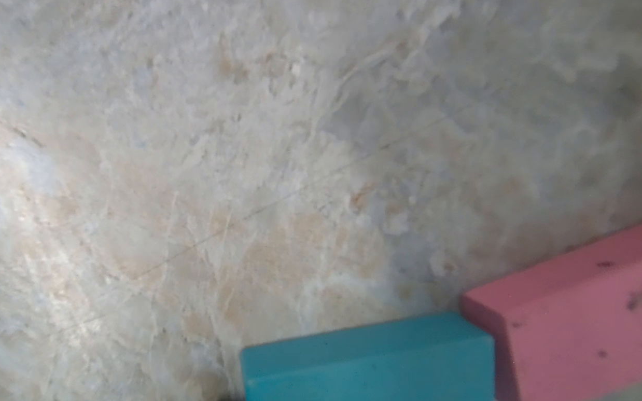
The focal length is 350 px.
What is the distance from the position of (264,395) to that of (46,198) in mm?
69

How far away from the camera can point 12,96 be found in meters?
0.067

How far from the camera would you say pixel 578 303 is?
0.100 m

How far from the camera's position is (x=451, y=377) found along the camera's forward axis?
3.64 inches

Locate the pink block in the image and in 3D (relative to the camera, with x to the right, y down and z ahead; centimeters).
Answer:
(614, 314), at (6.7, 2.6, 10.3)

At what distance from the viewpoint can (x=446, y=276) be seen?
0.107 metres

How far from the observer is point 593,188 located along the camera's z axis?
4.56 inches

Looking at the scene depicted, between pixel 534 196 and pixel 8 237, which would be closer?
pixel 8 237

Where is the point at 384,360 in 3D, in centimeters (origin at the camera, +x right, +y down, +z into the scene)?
(1.4, 3.6, 8.7)

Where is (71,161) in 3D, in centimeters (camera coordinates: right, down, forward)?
(-5.9, -0.9, 7.2)

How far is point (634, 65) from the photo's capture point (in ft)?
0.375

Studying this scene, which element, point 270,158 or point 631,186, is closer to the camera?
point 270,158

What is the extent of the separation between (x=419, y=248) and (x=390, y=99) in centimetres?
3.7

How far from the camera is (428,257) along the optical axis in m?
0.104

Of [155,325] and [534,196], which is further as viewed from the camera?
[534,196]

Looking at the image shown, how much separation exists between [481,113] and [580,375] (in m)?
0.065

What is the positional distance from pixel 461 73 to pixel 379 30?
23mm

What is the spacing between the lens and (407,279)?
4.06 inches
